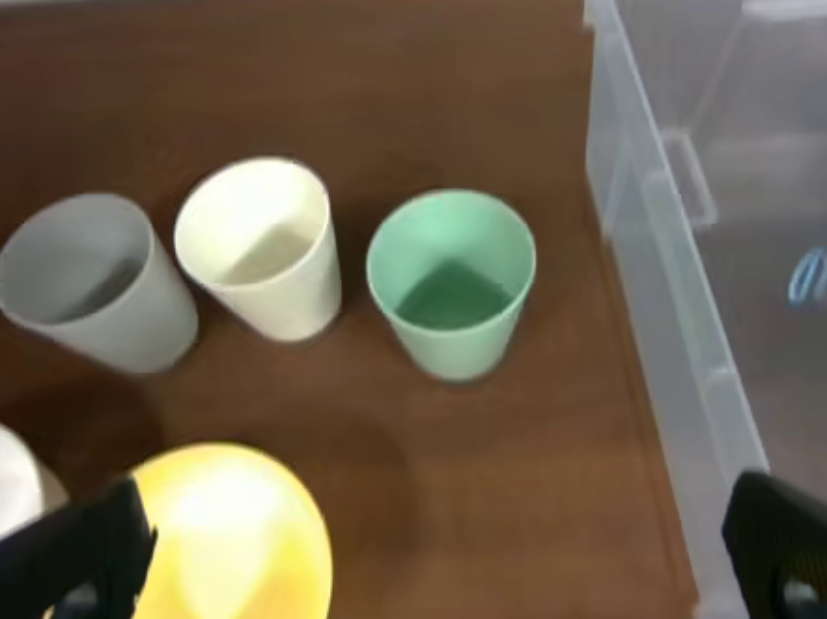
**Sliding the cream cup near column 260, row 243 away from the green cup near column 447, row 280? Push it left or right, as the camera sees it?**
left

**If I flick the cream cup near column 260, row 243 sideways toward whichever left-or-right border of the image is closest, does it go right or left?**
left

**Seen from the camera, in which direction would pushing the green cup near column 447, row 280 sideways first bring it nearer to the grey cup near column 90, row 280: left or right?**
left

